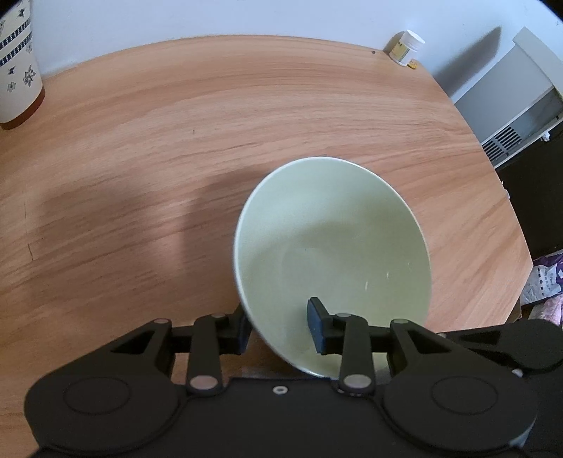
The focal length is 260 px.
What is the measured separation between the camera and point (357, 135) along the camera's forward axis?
23.1 cm

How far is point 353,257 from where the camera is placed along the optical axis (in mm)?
160

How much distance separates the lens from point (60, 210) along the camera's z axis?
0.428 ft

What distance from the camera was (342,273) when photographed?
15.9 cm

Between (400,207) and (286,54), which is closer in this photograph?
(400,207)

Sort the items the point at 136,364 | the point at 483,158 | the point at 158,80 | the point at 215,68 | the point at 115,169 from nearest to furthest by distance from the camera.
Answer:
the point at 136,364, the point at 115,169, the point at 158,80, the point at 215,68, the point at 483,158

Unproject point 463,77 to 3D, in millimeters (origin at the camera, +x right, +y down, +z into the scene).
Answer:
(453, -405, 434)

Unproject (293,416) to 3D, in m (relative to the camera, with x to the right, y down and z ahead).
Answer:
(0.003, 0.039, 0.048)

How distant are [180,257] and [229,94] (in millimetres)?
149

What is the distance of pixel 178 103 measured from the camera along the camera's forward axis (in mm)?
184

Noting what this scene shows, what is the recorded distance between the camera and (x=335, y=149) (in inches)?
8.49

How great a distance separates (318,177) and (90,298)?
15.6 cm

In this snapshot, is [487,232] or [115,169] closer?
[115,169]

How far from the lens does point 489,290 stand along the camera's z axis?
9.18 inches

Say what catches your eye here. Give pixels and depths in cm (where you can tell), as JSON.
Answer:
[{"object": "pale green bowl", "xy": [334, 261], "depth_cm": 15.9}, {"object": "white heater", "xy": [521, 116]}, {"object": "small white jar", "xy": [406, 48], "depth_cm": 30.1}, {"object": "wooden bench", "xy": [246, 116], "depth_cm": 19.8}]

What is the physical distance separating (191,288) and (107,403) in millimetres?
105

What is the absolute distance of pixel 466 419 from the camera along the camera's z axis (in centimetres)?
3.7

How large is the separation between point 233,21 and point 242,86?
11.2 centimetres
